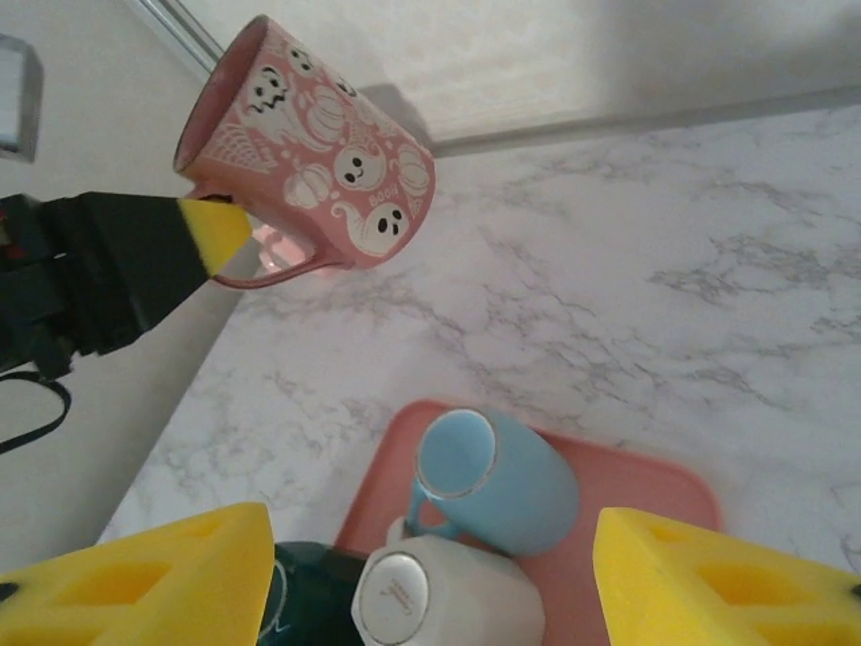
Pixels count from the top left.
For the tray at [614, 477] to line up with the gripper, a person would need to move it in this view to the left.
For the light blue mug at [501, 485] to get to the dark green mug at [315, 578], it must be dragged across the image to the left.
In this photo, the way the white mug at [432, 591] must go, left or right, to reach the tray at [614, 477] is right.
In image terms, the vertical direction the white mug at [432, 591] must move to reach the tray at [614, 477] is up.
